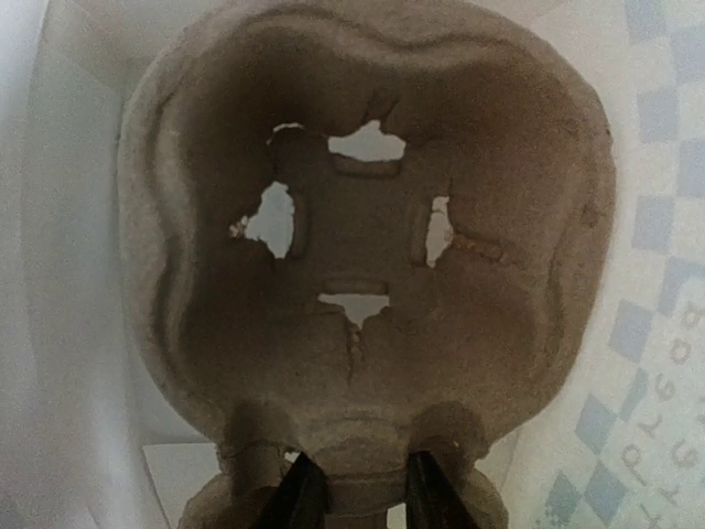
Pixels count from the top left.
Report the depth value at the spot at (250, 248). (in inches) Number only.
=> 3.4
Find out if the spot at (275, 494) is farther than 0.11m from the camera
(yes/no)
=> No.
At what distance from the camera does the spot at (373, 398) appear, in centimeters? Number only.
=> 8.3
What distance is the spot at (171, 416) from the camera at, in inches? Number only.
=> 6.3
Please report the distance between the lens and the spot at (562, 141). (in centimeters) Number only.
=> 6.7
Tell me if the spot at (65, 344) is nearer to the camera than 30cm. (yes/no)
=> Yes.
